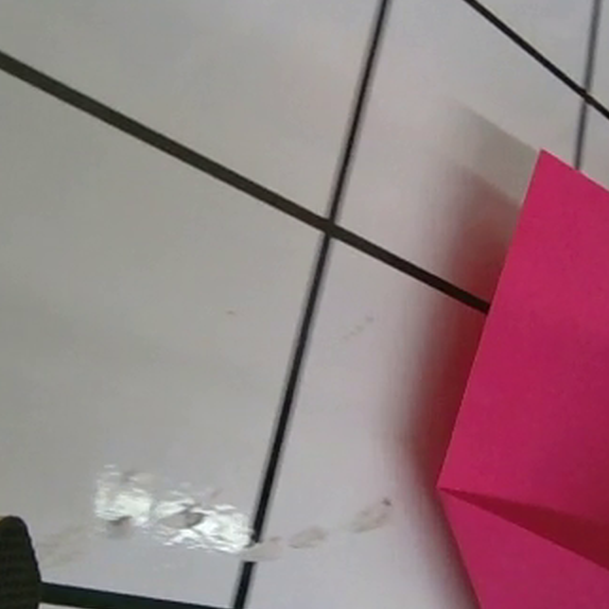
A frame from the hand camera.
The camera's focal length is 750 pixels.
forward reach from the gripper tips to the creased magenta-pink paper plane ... 3.7 in.
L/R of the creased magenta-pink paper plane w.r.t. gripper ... Right.
